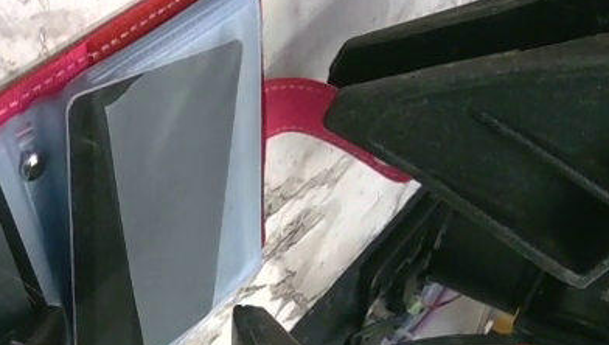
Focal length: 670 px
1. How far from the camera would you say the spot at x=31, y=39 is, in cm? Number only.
12.2
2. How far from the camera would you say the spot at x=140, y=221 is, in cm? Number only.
15.4
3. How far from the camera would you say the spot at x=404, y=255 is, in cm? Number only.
40.6
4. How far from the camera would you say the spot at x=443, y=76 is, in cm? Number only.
17.7
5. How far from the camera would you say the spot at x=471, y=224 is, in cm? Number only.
42.0
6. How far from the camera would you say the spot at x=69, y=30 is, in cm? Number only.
12.9
